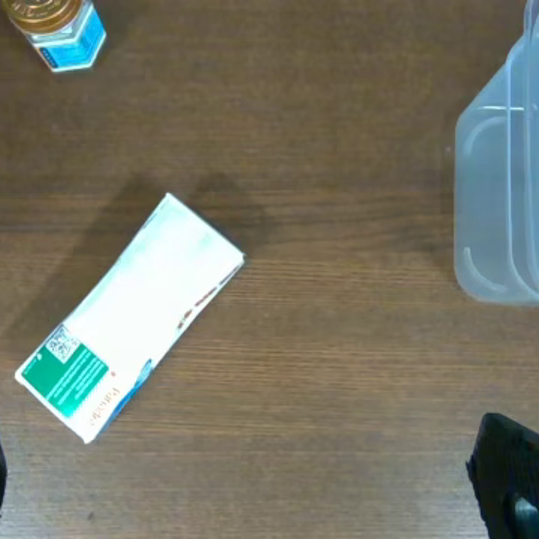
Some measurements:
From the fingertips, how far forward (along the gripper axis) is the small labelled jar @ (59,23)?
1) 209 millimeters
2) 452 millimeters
1) 209 millimeters
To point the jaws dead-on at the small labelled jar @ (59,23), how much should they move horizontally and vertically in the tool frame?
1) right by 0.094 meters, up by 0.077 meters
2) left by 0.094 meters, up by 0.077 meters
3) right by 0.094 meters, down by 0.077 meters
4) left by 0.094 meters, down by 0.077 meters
2) left by 0.094 meters, up by 0.077 meters
